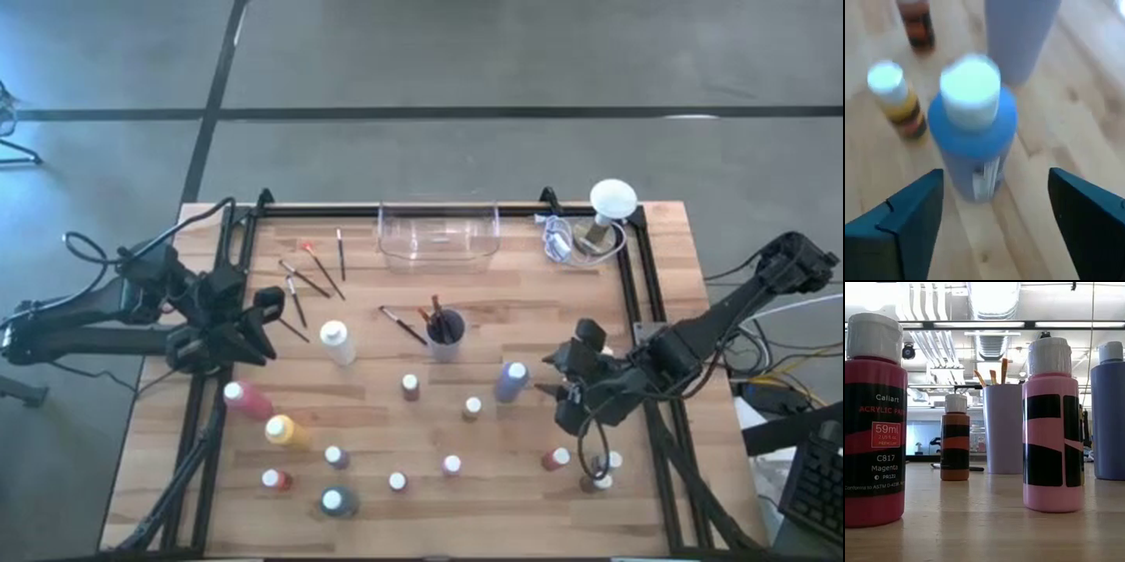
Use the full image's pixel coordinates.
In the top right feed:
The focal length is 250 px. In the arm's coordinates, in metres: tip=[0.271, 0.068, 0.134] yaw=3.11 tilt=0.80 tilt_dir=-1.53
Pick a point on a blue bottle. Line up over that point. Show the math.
Blue bottle: pixel (973, 128)
Going straight down, the gripper lands at: (999, 221)
Offset right in the picture ≈ -0.013 m
Offset up in the picture ≈ 0.020 m
Picture right, in the arm's axes = (cos(yaw), sin(yaw)) = (cos(3.11), sin(3.11)) = (-1.000, 0.032)
Picture up, in the arm's axes = (-sin(yaw), cos(yaw)) = (-0.032, -1.000)
Move = offset right · picture right + offset up · picture up = -0.013 · (-1.000, 0.032) + 0.020 · (-0.032, -1.000) = (0.012, -0.020) m
Goal = tip + move = (0.271, 0.068) + (0.012, -0.020) = (0.283, 0.048) m
Distance to move = √(0.012² + (-0.020)²) = 0.023 m
Lined up to begin with (within 0.02 m)? 0.023 ≥ 0.02, so no
